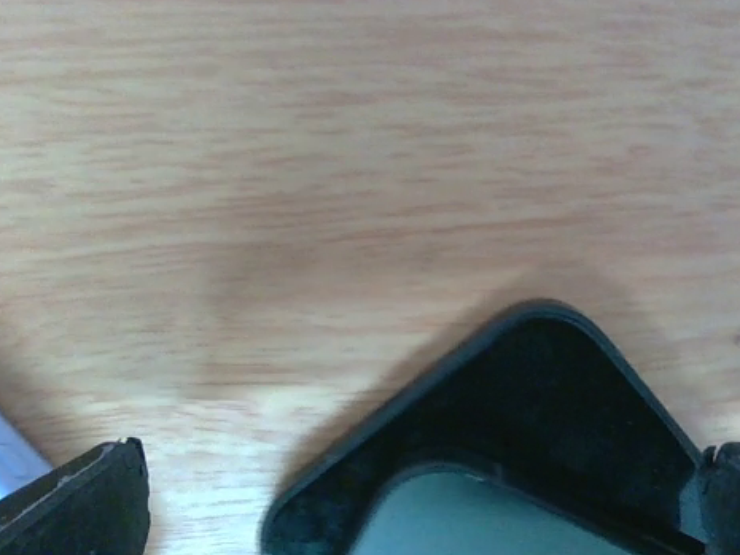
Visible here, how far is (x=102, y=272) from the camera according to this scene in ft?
0.367

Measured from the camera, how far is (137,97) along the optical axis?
105 mm

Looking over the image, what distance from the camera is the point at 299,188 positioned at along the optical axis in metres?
0.106

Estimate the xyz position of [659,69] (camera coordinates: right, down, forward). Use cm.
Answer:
(4.7, -3.4, 9.6)

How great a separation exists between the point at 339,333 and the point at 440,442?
0.025 meters

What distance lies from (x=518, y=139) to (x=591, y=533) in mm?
66

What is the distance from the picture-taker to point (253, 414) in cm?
11.4

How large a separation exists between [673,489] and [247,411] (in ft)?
0.245

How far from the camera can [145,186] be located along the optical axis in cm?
10.8

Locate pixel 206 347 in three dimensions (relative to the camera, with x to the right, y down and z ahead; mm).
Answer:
(-29, 12, 113)

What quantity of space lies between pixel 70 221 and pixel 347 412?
0.191 feet

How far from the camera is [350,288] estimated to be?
0.355ft

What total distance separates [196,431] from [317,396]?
23mm

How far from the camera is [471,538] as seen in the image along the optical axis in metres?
0.103

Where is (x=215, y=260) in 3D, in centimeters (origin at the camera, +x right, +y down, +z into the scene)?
(-2.6, -0.3, 11.0)

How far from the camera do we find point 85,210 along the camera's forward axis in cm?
11.0

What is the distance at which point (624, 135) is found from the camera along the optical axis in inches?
3.89

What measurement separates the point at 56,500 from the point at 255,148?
0.058 metres
